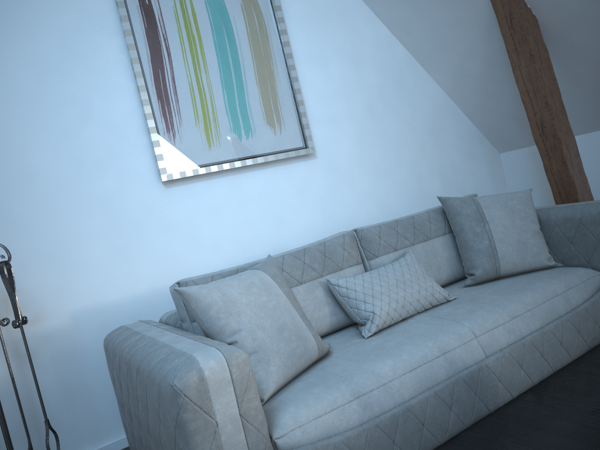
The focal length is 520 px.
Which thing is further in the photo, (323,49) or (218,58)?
(323,49)

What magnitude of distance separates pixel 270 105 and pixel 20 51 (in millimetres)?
1297

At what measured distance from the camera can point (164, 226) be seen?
8.88ft

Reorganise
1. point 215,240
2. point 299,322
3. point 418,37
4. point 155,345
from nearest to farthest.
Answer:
point 155,345 < point 299,322 < point 215,240 < point 418,37

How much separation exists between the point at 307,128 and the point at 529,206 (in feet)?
4.36

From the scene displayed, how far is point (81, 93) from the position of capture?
8.36 ft

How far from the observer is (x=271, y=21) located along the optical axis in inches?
122

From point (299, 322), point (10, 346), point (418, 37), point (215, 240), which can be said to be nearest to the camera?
point (299, 322)

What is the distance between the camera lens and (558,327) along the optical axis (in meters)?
2.24

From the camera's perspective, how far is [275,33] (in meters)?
3.10

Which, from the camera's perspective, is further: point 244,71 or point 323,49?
point 323,49

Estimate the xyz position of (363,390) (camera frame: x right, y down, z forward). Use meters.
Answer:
(0.22, 0.57, 1.78)

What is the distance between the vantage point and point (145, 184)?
8.76 ft

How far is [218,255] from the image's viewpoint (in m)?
2.84

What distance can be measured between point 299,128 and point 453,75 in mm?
1290

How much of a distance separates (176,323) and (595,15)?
8.81ft

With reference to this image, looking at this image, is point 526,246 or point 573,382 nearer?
point 573,382

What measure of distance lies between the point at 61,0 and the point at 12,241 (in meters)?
1.19

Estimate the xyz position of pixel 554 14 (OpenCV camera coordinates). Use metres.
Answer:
(1.42, -1.17, 2.91)

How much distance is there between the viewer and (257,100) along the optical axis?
3.00 meters

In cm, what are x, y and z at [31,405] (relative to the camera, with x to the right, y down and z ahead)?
(-121, 81, 234)

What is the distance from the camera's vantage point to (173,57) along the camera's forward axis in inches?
109

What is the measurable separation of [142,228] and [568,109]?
2.78 m
